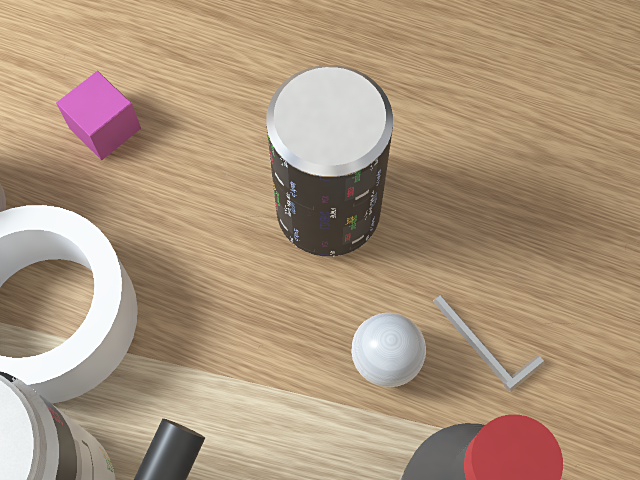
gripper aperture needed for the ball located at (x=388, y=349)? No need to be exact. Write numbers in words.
Four centimetres.
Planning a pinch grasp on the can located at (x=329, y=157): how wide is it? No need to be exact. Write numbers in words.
Six centimetres.
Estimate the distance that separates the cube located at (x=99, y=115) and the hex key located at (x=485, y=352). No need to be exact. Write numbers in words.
Twenty-eight centimetres.
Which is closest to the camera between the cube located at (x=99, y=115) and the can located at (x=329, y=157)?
The can.
